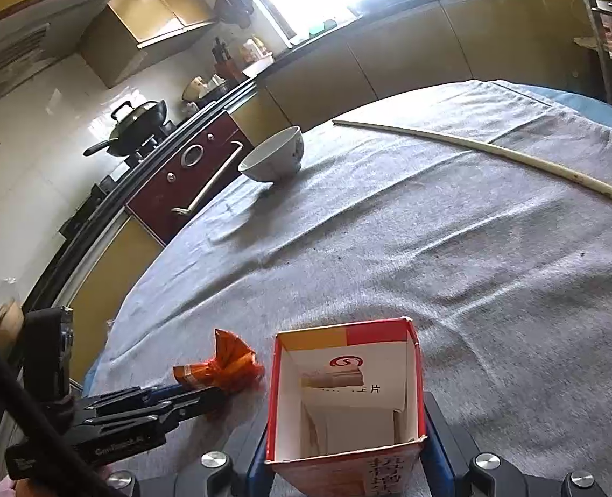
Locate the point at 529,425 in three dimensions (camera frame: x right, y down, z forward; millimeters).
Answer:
(104, 79, 112)

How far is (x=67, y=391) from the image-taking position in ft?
0.580

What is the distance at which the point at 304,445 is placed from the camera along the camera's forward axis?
10.4 cm

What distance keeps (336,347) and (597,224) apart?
0.201 metres

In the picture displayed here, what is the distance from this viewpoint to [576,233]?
16.7cm

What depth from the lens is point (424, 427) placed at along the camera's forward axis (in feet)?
0.271

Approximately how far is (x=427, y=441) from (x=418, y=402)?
0.012 meters

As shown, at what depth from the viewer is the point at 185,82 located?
1782 millimetres

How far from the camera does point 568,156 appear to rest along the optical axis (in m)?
0.217

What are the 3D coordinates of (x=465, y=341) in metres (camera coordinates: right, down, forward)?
(0.090, 0.051, 0.166)

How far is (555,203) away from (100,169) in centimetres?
156.2

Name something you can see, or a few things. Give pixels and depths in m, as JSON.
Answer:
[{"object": "wok", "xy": [136, 119], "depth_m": 1.090}, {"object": "dark red oven", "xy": [191, 172], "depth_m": 0.955}]

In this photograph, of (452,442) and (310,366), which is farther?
(310,366)

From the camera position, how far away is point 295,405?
10.9 cm

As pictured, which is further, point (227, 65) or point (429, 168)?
point (227, 65)

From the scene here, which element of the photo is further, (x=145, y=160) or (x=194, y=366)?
(x=145, y=160)

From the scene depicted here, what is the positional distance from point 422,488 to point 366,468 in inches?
2.68

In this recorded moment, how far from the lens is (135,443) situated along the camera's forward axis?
0.504 feet
